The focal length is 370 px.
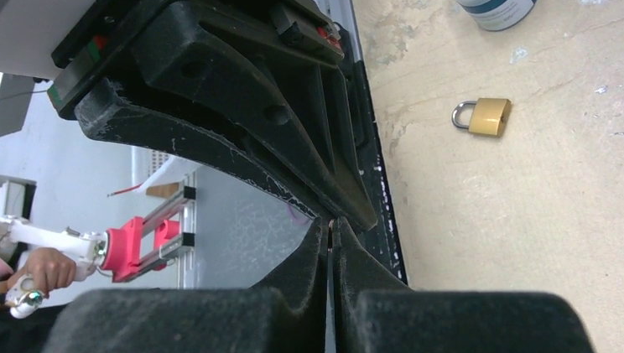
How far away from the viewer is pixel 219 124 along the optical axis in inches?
5.22

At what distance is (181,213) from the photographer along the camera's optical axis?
33.87 inches

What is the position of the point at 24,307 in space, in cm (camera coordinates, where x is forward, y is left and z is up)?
(85.5, 65.2, -29.8)

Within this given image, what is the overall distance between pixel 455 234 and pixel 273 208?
318 millimetres

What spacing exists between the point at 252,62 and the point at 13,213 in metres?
2.712

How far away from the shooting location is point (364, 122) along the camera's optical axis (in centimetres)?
48.0

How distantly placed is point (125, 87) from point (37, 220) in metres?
2.695

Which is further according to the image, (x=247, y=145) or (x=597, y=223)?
(x=597, y=223)

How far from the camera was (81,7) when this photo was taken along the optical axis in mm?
103

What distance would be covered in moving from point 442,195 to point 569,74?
0.521ft

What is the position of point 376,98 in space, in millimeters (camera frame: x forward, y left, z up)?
(482, -86, 103)

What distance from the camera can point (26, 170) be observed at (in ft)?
7.687

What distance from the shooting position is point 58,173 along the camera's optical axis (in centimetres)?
243.8

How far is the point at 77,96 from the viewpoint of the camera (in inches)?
4.42

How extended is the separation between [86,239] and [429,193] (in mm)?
919

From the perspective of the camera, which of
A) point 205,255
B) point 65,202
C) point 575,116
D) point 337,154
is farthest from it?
point 65,202

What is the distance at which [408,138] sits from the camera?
0.427m

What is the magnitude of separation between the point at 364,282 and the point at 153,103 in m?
0.083

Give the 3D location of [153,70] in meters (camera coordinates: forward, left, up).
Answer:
(0.100, 0.042, 0.028)

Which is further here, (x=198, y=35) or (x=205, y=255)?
(x=205, y=255)

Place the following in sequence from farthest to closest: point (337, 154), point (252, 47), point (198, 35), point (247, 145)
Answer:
point (337, 154) > point (247, 145) > point (252, 47) > point (198, 35)

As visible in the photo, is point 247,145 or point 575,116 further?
point 575,116

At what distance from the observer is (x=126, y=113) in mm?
110
